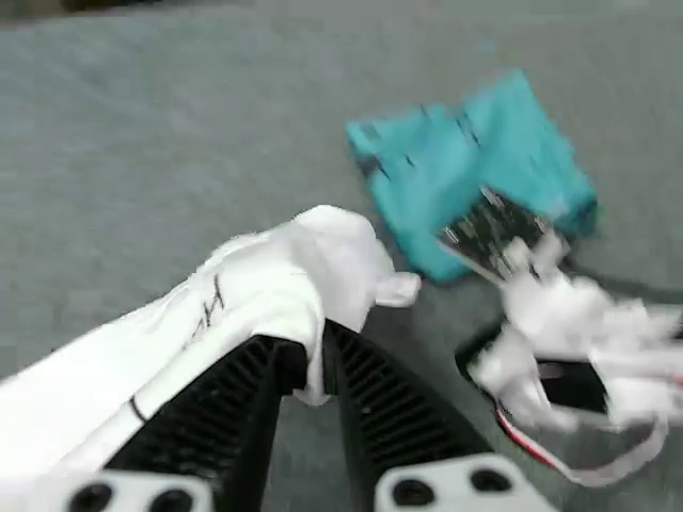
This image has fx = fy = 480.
What is the distance between the camera and the spot at pixel (160, 91)? The depth of the spot at pixel (160, 91) is 41.8 cm.
What is the distance between the camera and the spot at pixel (493, 314)? The depth of the spot at pixel (493, 314) is 33.6 cm.
What is the distance between the camera and the spot at pixel (79, 325)? The depth of the spot at pixel (79, 325) is 31.7 cm.
What is the distance between the camera and the spot at pixel (69, 256)? The depth of the spot at pixel (69, 256) is 34.1 cm.
What is the distance between the camera and the spot at pixel (110, 259)? The depth of the spot at pixel (110, 259) is 34.1 cm.
What is the distance between the camera and the spot at pixel (606, 464)? The depth of the spot at pixel (606, 464) is 29.2 cm.
